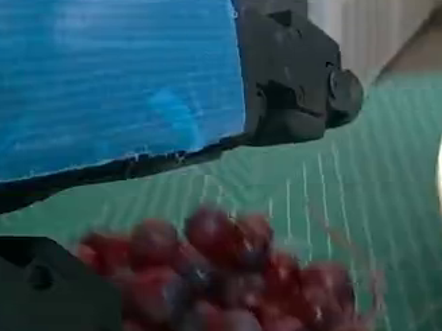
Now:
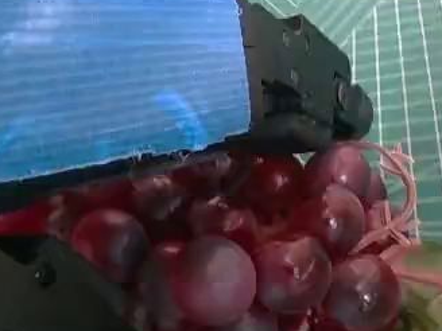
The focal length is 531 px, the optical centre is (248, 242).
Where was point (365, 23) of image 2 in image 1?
[313, 164]
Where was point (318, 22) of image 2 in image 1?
[277, 160]
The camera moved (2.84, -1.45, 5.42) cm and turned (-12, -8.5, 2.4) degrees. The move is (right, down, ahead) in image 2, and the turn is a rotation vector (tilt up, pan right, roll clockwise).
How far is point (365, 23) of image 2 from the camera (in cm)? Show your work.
In image 1: (313, 164)
Lens distortion: small
With the camera's turn undone = (313, 164) rotated by (12, 8.5, -2.4) degrees = (395, 36)
Shift in x = 395 - 365 = 30 px
Pixels from centre = 395 - 248 = 147 px
Depth = (focal length × move right - pixels from centre × move ahead) / shift = (531 × 2.84 - 147 × 5.42) / 30 = (1508.04 - 796.74) / 30 = 711.3 / 30 = 23.7 cm
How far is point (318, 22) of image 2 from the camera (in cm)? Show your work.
In image 1: (277, 160)
Lens distortion: small
With the camera's turn undone = (277, 160) rotated by (12, 8.5, -2.4) degrees = (355, 34)
Shift in x = 355 - 318 = 37 px
Pixels from centre = 355 - 248 = 107 px
Depth = (focal length × move right - pixels from centre × move ahead) / shift = (531 × 2.84 - 107 × 5.42) / 37 = (1508.04 - 579.94) / 37 = 928.1 / 37 = 25.1 cm
